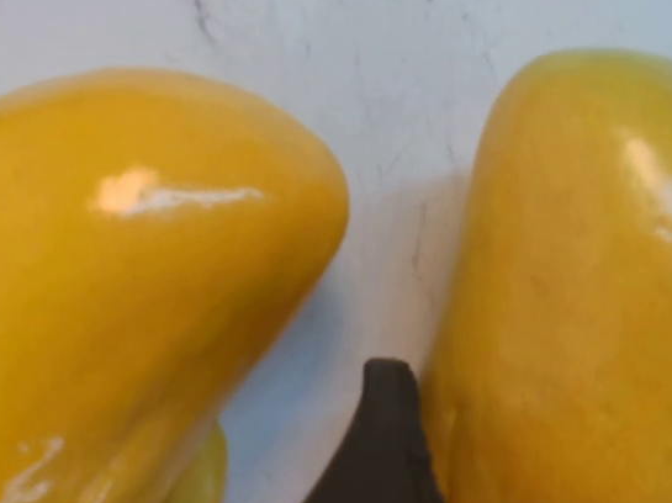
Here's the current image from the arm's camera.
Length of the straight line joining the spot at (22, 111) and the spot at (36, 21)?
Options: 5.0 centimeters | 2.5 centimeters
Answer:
5.0 centimeters
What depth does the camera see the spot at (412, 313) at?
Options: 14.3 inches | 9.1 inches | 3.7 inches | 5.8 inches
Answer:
5.8 inches
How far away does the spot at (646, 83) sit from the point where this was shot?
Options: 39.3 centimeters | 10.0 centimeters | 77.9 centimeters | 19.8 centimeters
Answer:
10.0 centimeters
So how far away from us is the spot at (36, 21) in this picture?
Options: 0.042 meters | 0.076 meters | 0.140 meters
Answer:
0.140 meters
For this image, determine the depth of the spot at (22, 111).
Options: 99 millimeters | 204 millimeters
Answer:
99 millimeters
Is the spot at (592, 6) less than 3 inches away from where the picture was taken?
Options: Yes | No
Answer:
No
